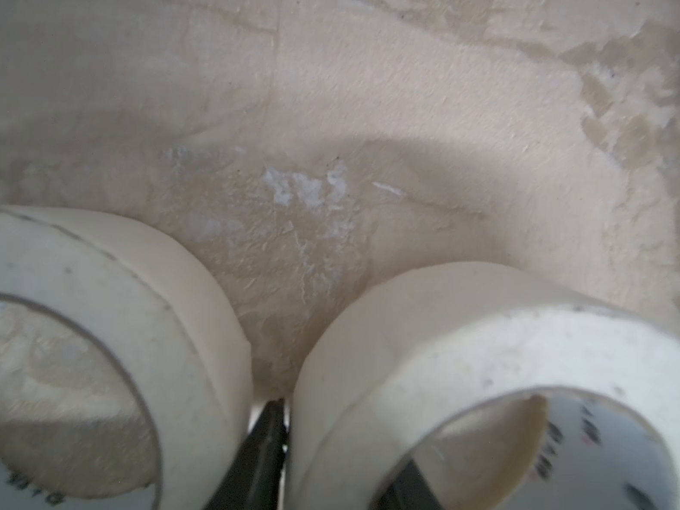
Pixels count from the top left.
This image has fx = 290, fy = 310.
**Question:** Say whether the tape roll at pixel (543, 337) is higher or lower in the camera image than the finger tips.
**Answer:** The tape roll at pixel (543, 337) is higher in the camera image.

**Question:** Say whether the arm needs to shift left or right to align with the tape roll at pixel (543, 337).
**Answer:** Right for the tape roll at pixel (543, 337).

